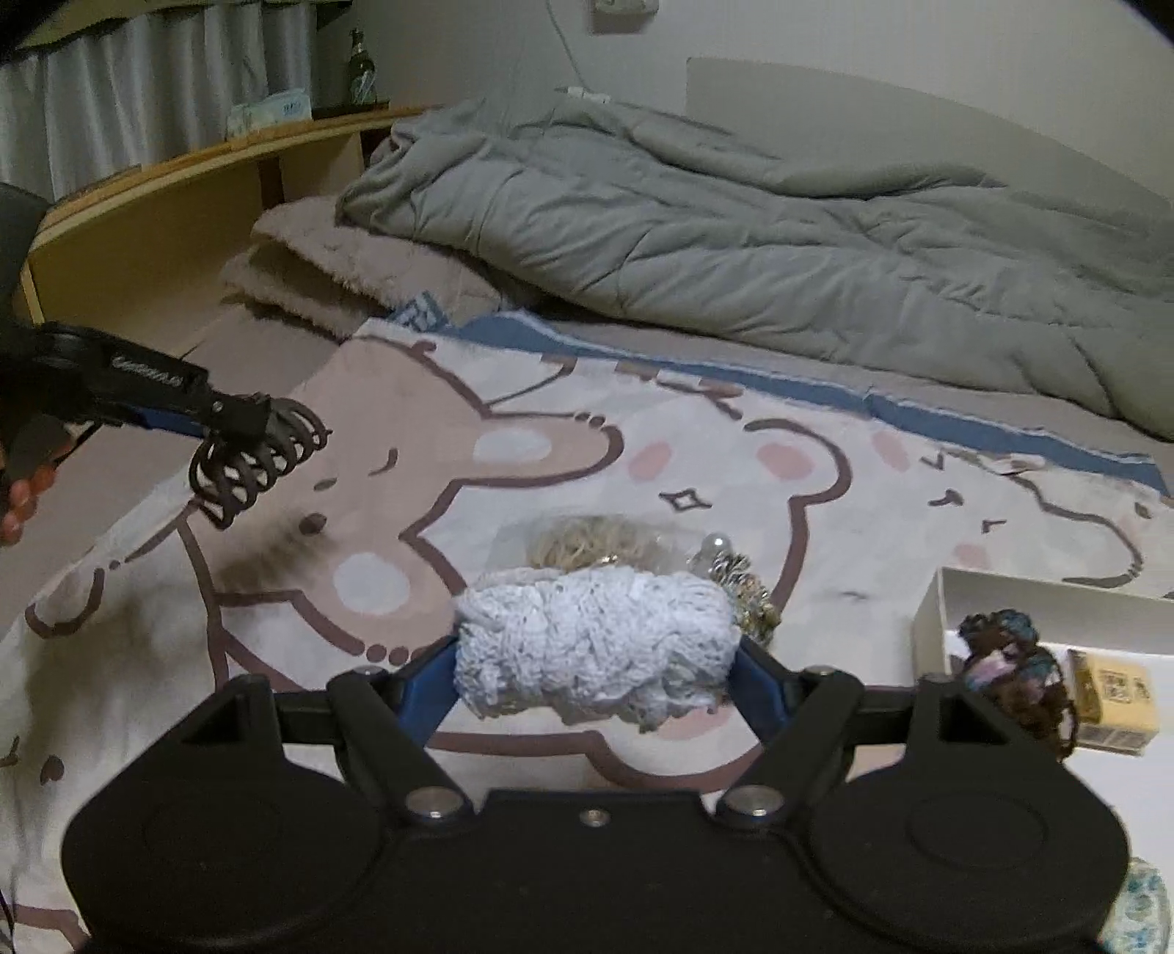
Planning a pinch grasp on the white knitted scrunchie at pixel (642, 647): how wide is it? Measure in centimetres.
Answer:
3.7 centimetres.
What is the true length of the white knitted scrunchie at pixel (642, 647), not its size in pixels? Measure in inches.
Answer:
2.5 inches.
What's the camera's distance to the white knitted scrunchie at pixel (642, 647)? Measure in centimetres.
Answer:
11.9 centimetres.
